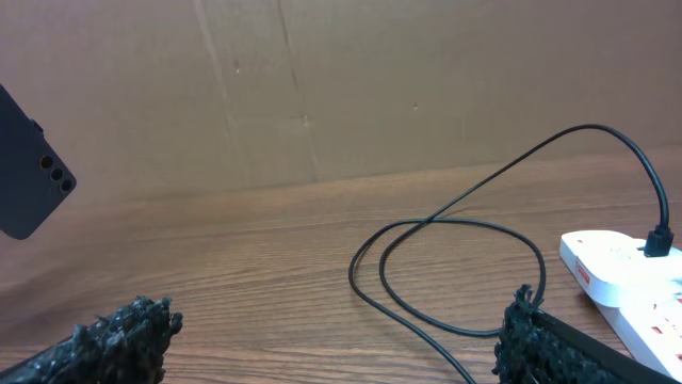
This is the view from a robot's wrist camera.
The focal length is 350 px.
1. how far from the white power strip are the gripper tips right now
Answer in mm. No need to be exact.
268 millimetres
